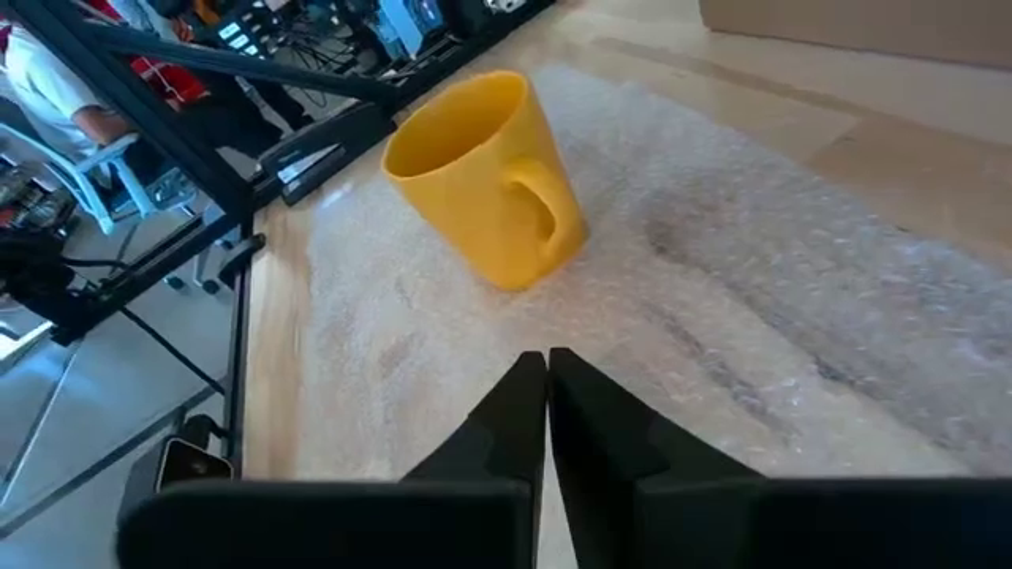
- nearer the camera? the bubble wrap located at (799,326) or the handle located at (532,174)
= bubble wrap
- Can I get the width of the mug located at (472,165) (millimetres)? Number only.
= 75
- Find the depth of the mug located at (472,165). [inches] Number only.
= 9.4
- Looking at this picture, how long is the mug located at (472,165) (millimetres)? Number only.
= 122
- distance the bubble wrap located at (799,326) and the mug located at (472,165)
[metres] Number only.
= 0.157
